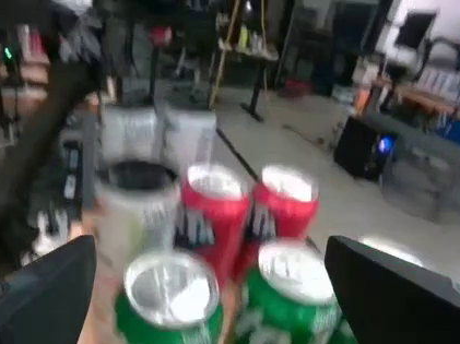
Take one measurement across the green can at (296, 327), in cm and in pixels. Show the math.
Real size ≈ 5.4 cm
Opposite edges: (239, 311), (328, 336)
Apparent size = √((328 - 239)² + (336 - 311)²) = 92 px
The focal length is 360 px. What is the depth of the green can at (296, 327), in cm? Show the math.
Distance = focal length × real size / apparent size = 360 × 5.4 / 92 = 21.1 cm
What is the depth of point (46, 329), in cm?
7.5
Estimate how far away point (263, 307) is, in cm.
21.1
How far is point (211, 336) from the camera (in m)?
0.19
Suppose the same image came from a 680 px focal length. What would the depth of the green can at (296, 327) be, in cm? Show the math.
Distance = focal length × real size / apparent size = 680 × 5.4 / 92 = 39.9 cm
